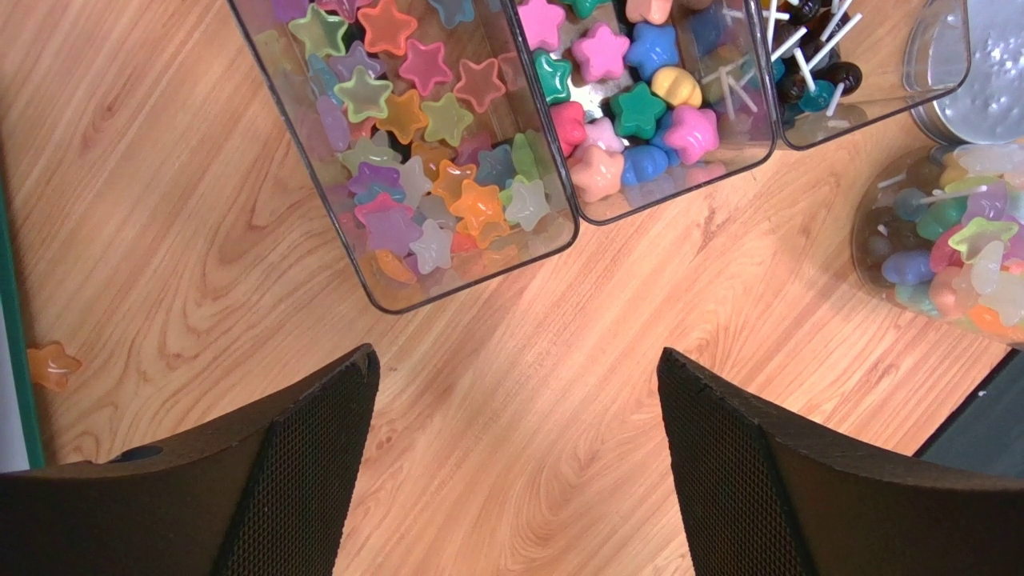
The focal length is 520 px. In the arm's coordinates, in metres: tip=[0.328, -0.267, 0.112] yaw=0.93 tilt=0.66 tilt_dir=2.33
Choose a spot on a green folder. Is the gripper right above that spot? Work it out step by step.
Green folder: at (12, 398)
Where the gripper would land: (491, 285)
Gap right in the image: about -0.203 m
Gap up in the image: about -0.041 m
Image right, in the arm's axes = (cos(yaw), sin(yaw)) = (cos(0.93), sin(0.93)) = (0.598, 0.802)
Image up, in the arm's axes = (-sin(yaw), cos(yaw)) = (-0.802, 0.598)
Move = gap right * image right + gap up * image up = -0.203 * (0.598, 0.802) + (-0.041) * (-0.802, 0.598) = (-0.089, -0.187) m
Target = tip + move = (0.328, -0.267) + (-0.089, -0.187) = (0.239, -0.454) m
Length of the move = sqrt((-0.089)^2 + (-0.187)^2) = 0.207 m
Lined up (within 0.02 m)? 0.207 >= 0.02, so no
